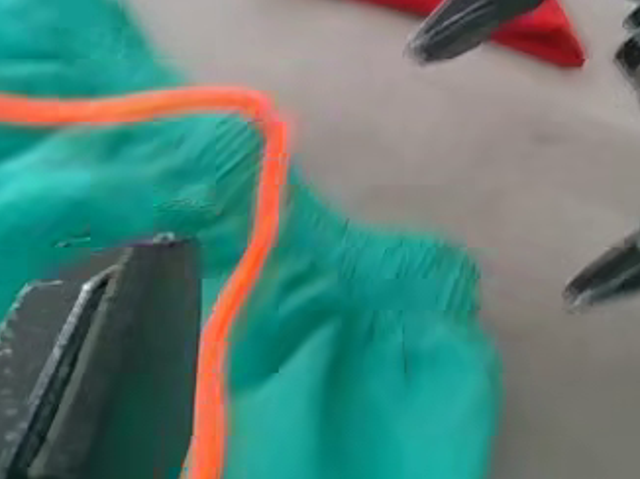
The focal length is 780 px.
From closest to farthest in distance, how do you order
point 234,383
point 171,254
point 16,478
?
point 16,478, point 171,254, point 234,383

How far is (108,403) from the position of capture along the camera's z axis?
0.211ft

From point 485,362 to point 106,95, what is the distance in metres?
0.145

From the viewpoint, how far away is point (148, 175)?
0.220 meters

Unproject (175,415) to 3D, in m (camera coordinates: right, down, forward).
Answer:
(-0.015, 0.019, 0.084)

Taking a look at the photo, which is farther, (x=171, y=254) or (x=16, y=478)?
(x=171, y=254)

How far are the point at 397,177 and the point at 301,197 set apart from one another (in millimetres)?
67

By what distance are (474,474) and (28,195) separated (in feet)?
0.438

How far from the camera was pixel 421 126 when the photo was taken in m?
0.345

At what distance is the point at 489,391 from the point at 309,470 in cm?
6.2

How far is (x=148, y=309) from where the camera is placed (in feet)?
0.248

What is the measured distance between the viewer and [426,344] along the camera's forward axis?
0.746ft

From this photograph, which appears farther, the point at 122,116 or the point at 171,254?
the point at 122,116

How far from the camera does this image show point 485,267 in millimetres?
282

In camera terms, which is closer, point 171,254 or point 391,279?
point 171,254

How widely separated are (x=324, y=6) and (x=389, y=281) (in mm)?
211

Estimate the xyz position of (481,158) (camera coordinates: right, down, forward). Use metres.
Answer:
(0.072, -0.037, 0.343)

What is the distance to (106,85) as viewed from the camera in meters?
0.256

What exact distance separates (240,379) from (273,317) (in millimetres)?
21

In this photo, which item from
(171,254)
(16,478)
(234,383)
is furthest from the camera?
(234,383)

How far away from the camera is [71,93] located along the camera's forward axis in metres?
0.243

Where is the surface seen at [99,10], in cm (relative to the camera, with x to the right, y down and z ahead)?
(-8.2, -8.5, 28.8)

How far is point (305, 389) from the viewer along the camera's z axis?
0.654 feet
